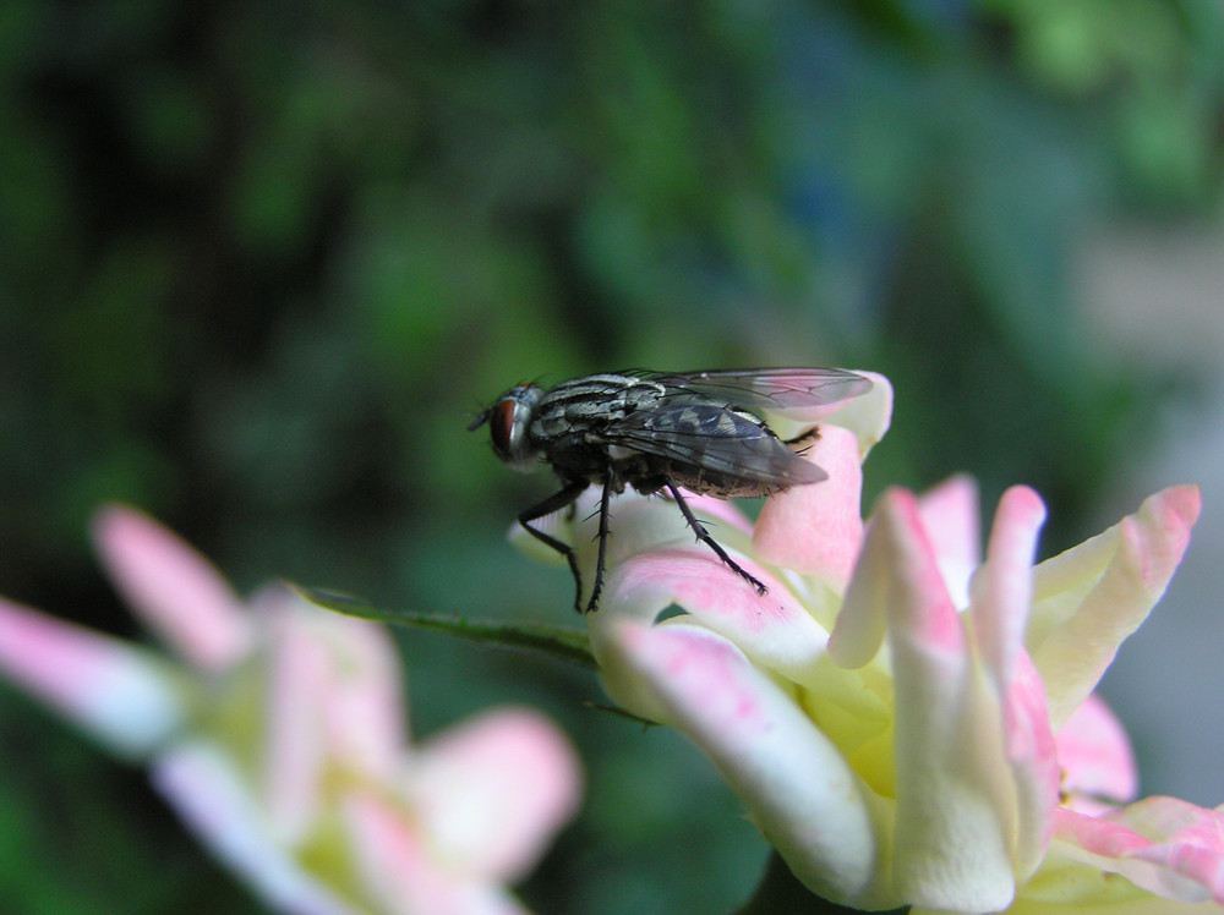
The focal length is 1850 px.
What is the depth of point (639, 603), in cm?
6.0
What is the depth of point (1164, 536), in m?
0.06
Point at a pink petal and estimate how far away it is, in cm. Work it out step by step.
Location: (1016, 669)
Edge pixels: (1005, 493), (1034, 867)
Apparent size = √((1034 - 1005)² + (867 - 493)²) = 375 px
Actual size ≈ 1.1 cm
Distance = focal length × actual size / apparent size = 1850 × 1.1 / 375 = 5.4 cm
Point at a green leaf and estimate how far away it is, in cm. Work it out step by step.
Location: (468, 629)
Edge pixels: (289, 585), (590, 651)
Apparent size = √((590 - 289)² + (651 - 585)²) = 308 px
Actual size ≈ 1.0 cm
Distance = focal length × actual size / apparent size = 1850 × 1.0 / 308 = 6.0 cm
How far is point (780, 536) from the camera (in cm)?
6.4
